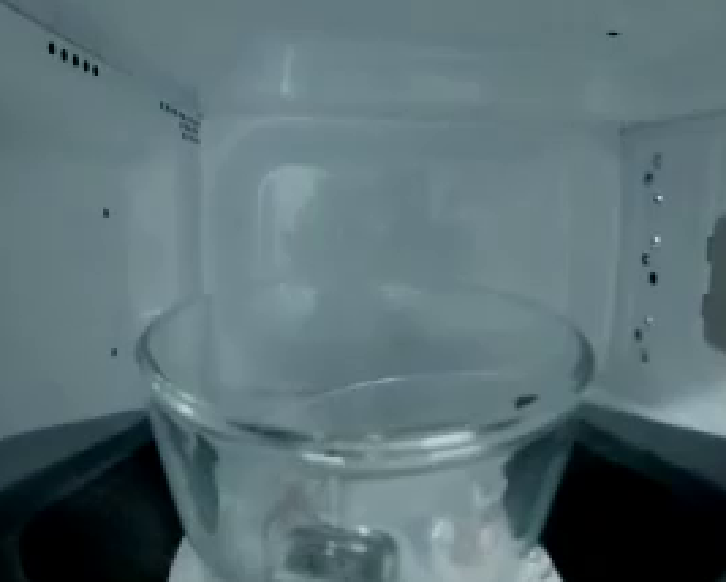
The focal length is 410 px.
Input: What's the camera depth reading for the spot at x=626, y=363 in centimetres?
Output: 26.2 centimetres
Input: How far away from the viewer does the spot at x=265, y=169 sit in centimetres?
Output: 23.8 centimetres
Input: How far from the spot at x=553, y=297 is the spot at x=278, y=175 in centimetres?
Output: 20.1 centimetres
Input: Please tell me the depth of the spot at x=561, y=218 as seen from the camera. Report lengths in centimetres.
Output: 25.5 centimetres
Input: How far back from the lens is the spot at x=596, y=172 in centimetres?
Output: 24.6 centimetres
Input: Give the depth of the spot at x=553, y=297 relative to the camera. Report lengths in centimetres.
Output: 27.1 centimetres
